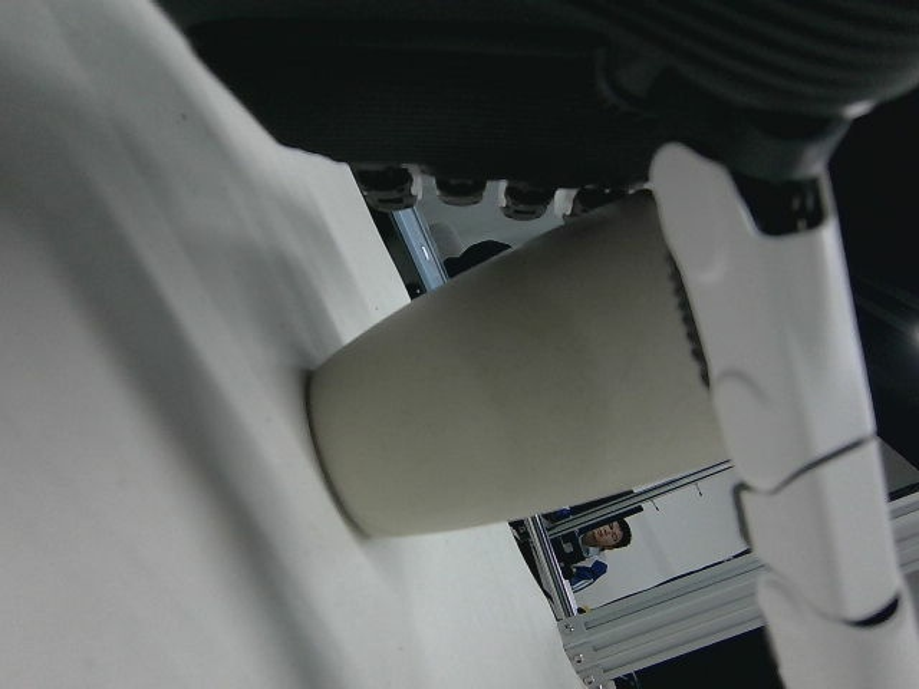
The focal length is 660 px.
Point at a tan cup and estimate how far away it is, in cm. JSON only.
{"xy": [532, 388], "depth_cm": 14.2}
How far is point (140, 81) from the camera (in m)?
0.15
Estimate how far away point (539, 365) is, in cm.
14.1
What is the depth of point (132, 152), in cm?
13.5
